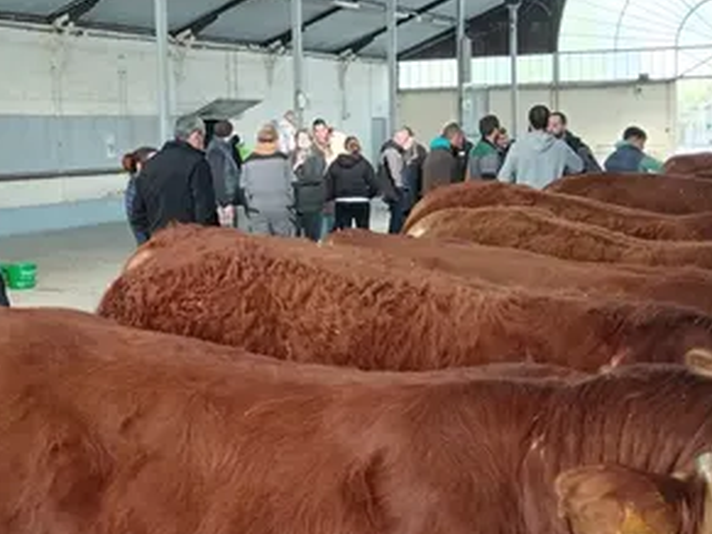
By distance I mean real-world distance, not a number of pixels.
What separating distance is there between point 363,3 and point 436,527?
29792mm

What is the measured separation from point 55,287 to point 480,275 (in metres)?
10.1

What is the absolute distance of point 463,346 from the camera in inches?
155

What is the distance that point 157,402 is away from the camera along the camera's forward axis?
2.50 meters

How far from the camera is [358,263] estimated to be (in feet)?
14.5

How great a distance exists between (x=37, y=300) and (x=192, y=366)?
10971mm

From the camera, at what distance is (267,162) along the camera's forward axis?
1200cm

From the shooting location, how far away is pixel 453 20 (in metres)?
38.9

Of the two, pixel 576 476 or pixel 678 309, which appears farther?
pixel 678 309

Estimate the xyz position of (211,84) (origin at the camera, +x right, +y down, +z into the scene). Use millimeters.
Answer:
(-3426, -4307, 29811)

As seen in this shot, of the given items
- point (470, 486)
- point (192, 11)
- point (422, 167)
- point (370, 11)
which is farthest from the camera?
point (370, 11)

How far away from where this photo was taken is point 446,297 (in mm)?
4112

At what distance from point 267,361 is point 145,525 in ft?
1.63

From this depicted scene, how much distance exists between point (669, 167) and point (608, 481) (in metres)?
10.3

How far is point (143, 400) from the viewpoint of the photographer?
2509mm

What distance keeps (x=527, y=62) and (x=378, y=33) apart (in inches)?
233

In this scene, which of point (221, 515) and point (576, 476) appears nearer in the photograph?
point (576, 476)

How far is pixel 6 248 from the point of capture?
19.8m

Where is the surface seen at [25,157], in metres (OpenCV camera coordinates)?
(-6.34, -2.09, 23.89)

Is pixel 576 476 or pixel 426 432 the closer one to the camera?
pixel 576 476

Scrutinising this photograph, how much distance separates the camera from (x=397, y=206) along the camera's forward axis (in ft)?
48.7

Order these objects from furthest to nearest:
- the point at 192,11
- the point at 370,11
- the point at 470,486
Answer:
the point at 370,11, the point at 192,11, the point at 470,486

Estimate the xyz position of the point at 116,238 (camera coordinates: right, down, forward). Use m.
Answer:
(-4.15, -0.49, 21.66)
